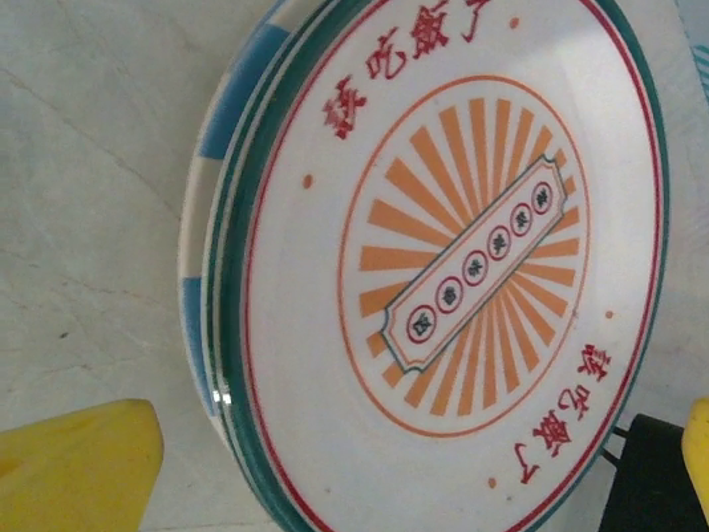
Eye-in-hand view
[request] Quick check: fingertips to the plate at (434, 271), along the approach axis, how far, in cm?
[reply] 7.5 centimeters ahead.
